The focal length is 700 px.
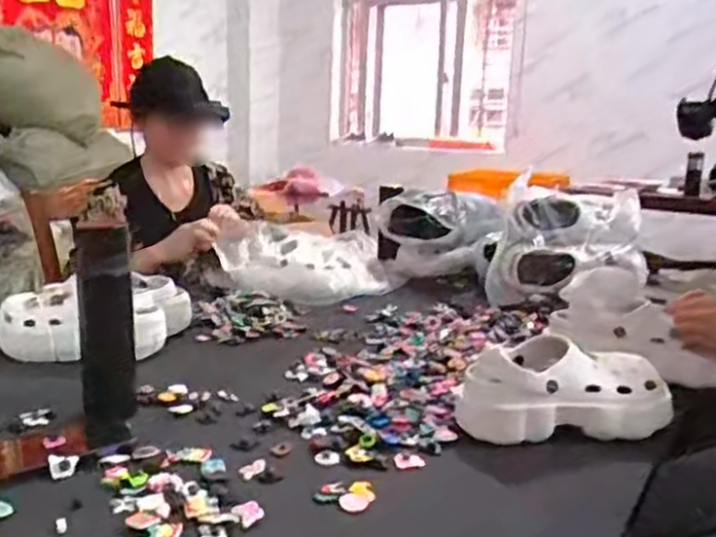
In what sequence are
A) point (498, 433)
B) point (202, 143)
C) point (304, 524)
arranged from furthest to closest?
point (202, 143)
point (498, 433)
point (304, 524)

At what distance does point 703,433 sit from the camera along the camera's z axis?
1073 millimetres

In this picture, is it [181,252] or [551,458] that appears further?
[181,252]

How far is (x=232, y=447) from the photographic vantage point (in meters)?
0.765

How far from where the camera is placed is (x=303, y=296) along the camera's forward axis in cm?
132.6

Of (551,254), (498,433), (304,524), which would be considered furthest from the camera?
(551,254)

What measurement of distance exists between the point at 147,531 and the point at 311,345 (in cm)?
52.9

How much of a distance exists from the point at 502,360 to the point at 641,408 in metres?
0.179

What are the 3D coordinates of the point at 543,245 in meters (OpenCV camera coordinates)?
(0.347, -0.043, 1.339)

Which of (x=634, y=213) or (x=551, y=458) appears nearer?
(x=551, y=458)

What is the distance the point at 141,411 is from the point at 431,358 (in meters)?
0.438

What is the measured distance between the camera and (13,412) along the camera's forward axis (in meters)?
0.837

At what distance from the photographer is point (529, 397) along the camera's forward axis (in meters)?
0.793

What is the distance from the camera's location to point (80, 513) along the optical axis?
624 millimetres

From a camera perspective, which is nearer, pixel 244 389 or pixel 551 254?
pixel 244 389

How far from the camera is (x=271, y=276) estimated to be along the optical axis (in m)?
1.358

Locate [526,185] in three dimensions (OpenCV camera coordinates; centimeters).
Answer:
(31.6, -15.6, 133.7)

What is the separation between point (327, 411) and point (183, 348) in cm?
34.8

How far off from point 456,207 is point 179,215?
655 mm

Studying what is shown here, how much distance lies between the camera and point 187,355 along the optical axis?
1.076m

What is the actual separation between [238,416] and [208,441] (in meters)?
0.070

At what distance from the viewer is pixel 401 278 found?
4.933ft

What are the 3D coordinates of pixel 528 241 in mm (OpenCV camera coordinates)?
(321, -50, 1342)
